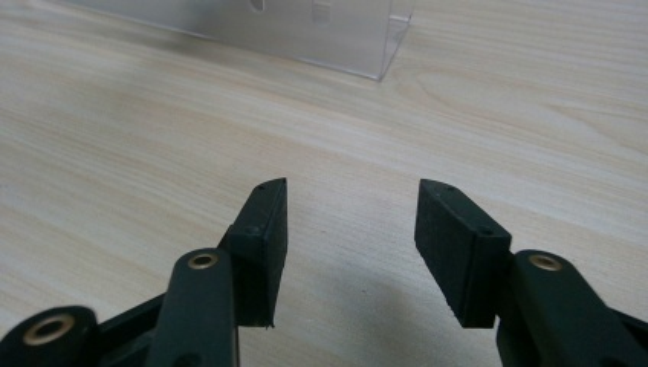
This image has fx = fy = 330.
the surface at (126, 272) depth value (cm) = 13.0
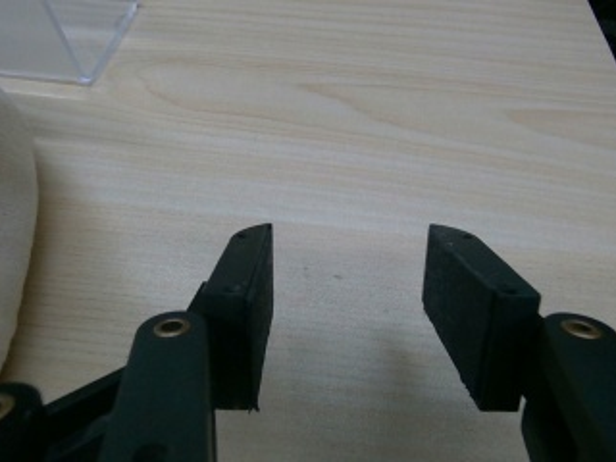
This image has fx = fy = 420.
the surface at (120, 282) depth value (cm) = 12.7
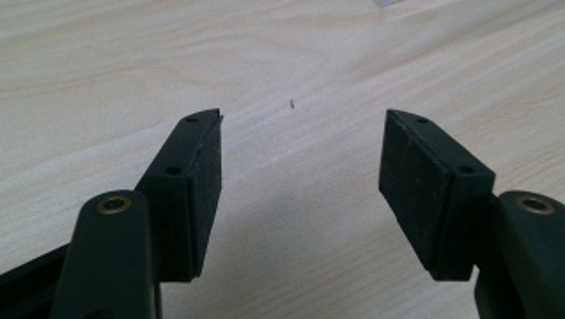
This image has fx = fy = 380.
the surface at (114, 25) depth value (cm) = 15.9
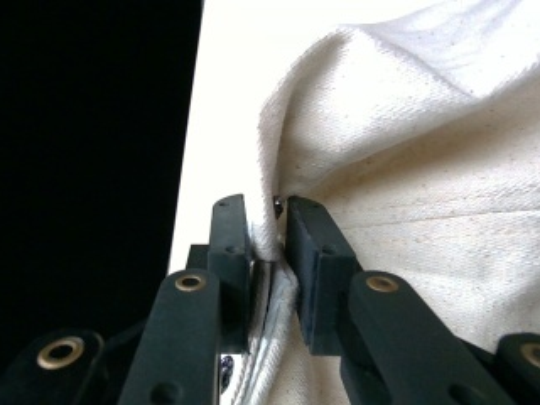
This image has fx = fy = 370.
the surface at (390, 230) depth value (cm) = 18.2
